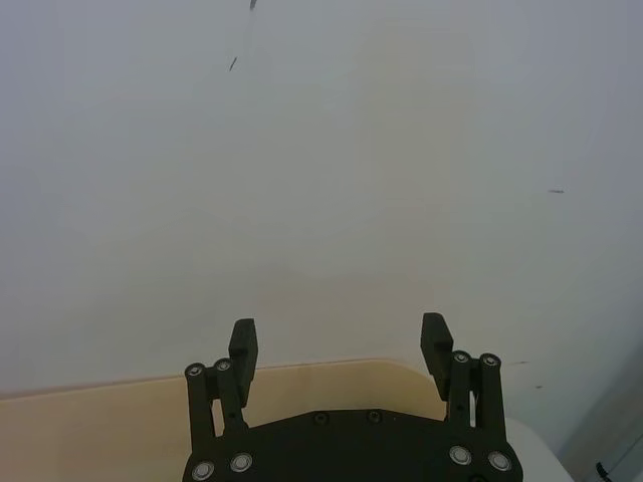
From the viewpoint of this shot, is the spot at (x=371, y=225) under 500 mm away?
Yes.

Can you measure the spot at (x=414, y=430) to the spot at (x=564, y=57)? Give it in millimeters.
211 mm.

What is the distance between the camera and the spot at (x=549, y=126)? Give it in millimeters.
235 mm.

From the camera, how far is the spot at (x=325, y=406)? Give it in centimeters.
31 cm.

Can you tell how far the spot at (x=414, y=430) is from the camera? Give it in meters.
0.11 m.

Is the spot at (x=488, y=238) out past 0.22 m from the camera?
Yes.

